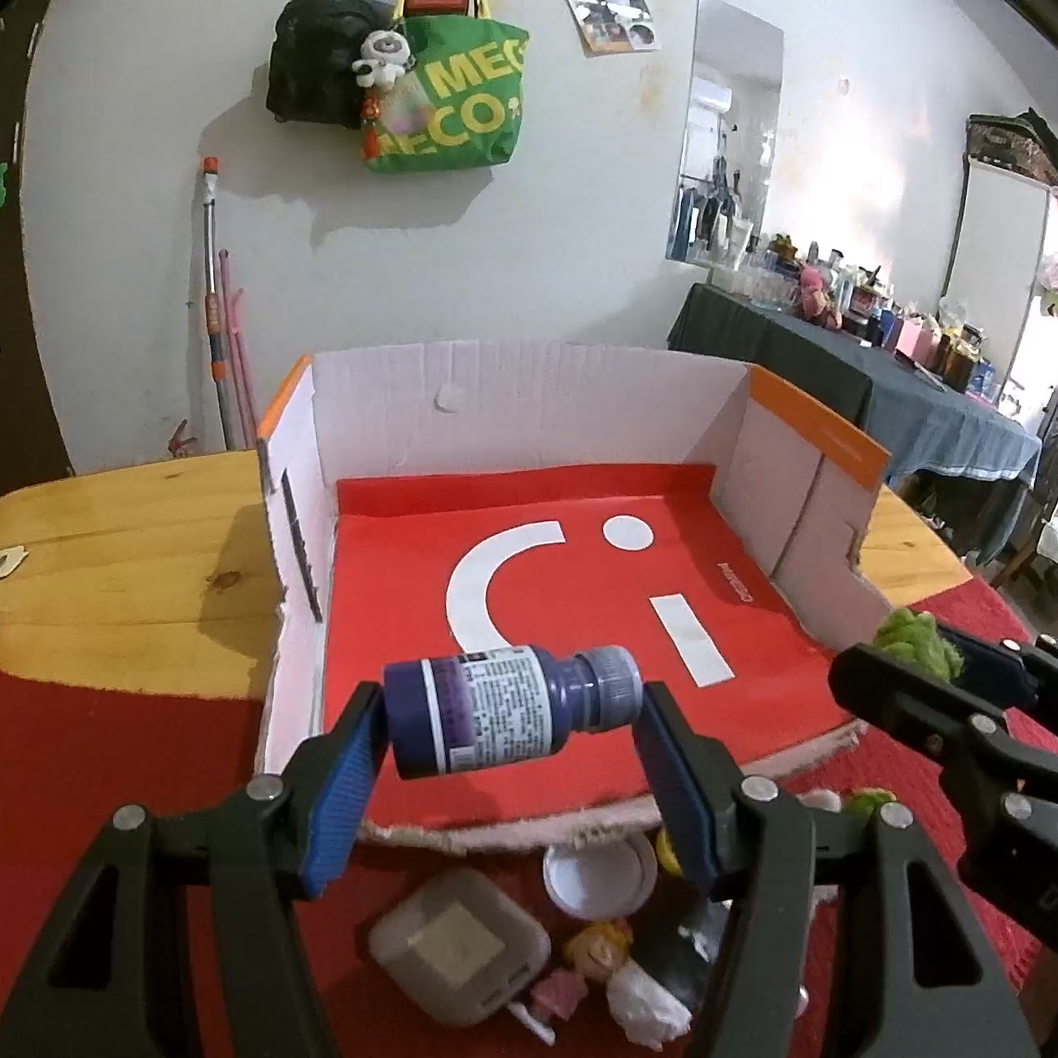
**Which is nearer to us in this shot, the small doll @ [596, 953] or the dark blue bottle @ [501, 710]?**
The dark blue bottle, it seems.

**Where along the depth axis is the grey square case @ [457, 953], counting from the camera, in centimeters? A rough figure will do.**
About 12cm.

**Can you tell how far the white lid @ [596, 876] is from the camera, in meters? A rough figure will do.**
0.15m from the camera.

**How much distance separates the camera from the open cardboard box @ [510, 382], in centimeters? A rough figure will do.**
28cm from the camera.

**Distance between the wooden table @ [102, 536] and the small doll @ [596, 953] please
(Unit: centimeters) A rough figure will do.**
About 40cm apart.

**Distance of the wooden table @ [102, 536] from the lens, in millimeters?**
That's 285mm.

